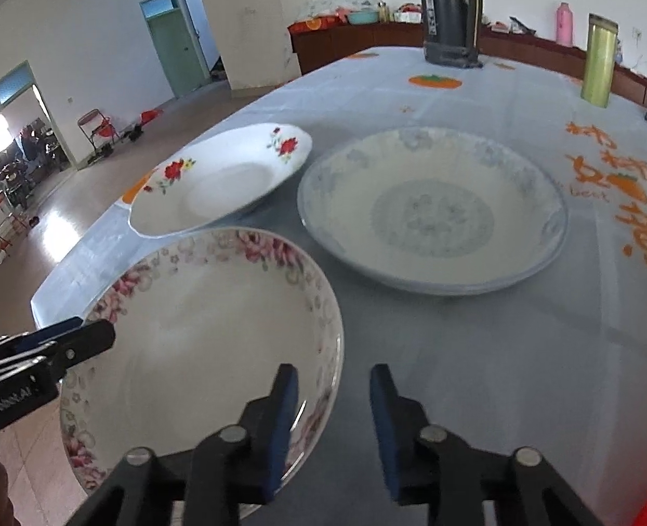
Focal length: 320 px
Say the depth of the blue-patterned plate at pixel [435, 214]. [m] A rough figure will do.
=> 0.20 metres.
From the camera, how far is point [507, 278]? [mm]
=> 132 millimetres.
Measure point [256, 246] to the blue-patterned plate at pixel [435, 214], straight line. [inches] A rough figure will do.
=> 5 inches.
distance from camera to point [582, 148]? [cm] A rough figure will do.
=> 26 centimetres.
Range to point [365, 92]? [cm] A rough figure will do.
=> 43 centimetres.
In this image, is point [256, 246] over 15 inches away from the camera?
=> No.
